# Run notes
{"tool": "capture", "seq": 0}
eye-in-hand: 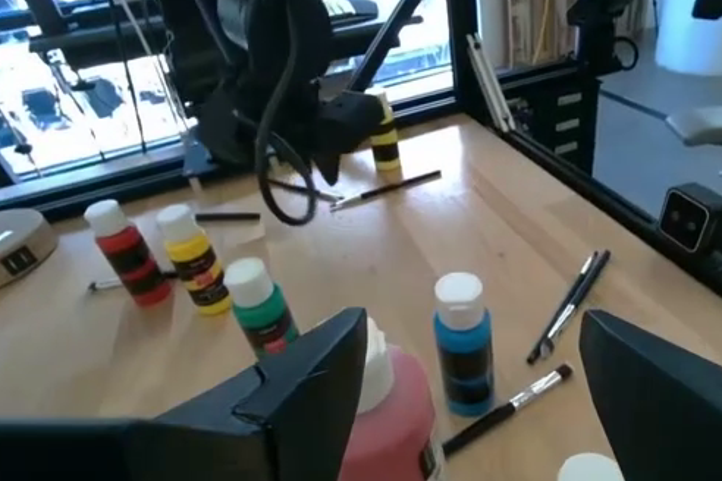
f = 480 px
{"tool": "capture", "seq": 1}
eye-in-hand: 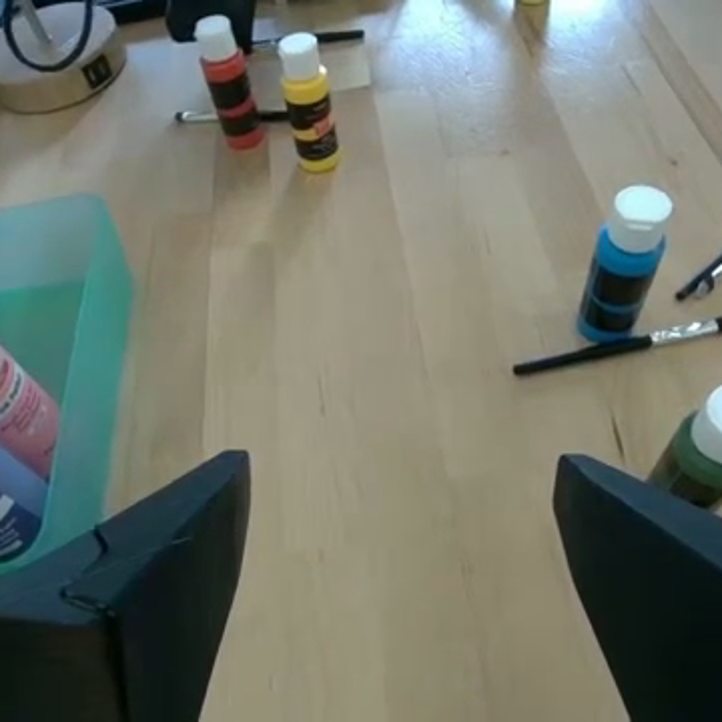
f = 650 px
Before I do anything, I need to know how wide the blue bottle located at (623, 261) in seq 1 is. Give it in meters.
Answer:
approximately 0.033m
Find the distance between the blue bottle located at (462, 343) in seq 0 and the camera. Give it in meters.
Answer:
approximately 0.273m
